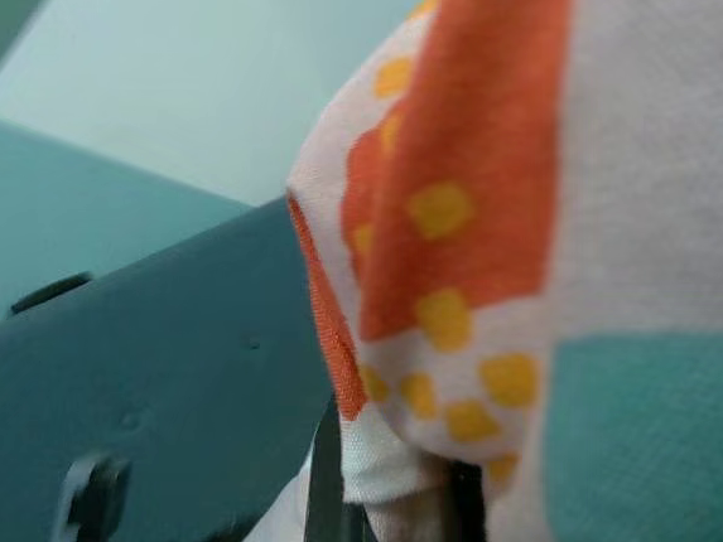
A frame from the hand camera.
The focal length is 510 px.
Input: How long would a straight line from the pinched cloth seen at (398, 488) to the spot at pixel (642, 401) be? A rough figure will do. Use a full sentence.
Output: The estimated distance from the spot at pixel (642, 401) to the pinched cloth seen at (398, 488) is 0.03 meters.
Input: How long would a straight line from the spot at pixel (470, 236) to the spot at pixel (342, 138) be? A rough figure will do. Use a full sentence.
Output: The estimated distance from the spot at pixel (342, 138) to the spot at pixel (470, 236) is 0.02 meters.
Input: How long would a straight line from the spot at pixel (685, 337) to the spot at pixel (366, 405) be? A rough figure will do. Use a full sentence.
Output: The estimated distance from the spot at pixel (366, 405) to the spot at pixel (685, 337) is 0.04 meters.
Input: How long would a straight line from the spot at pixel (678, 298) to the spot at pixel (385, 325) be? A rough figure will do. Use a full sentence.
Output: The estimated distance from the spot at pixel (385, 325) to the spot at pixel (678, 298) is 0.03 meters.
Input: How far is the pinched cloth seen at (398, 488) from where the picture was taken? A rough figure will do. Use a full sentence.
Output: Looking through the camera, the pinched cloth seen at (398, 488) is about 0.06 meters away.
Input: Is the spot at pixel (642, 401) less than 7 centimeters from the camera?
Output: yes
